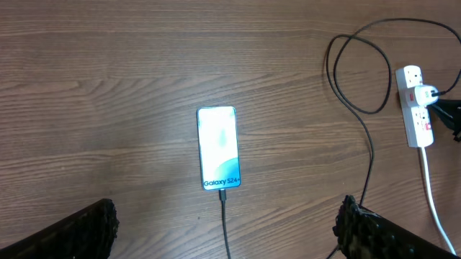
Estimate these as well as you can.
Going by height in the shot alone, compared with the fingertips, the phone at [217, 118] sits higher.
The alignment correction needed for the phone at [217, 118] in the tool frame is 27 mm left and 108 mm down.
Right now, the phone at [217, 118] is 366 mm from the gripper tips.
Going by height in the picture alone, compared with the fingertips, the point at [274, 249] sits lower.
